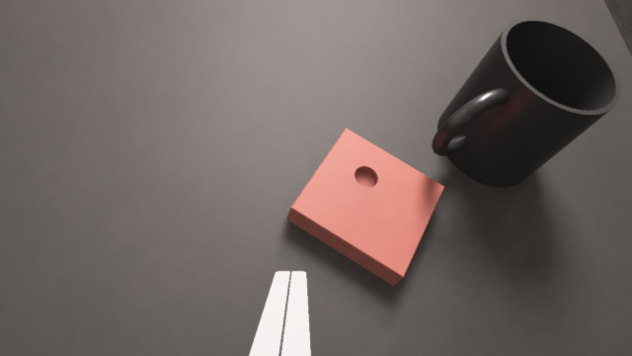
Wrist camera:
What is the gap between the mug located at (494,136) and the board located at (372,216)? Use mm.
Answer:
15
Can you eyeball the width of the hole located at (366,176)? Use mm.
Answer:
15
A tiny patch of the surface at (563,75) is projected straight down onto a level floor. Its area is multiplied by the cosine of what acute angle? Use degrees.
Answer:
90
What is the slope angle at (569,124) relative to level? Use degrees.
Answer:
90
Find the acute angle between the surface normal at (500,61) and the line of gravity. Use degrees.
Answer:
89
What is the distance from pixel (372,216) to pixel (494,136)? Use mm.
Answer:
94
